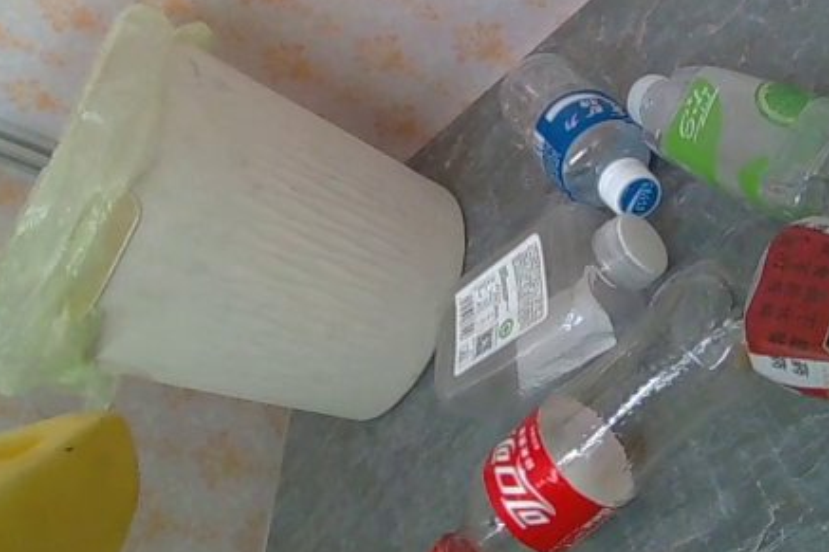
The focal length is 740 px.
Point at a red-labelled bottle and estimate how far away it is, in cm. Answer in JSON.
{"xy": [581, 458], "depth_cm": 35.2}
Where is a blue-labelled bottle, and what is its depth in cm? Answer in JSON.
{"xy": [590, 147], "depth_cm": 43.6}
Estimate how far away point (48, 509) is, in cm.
7.7
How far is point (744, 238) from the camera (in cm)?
38.6
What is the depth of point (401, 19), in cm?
66.0
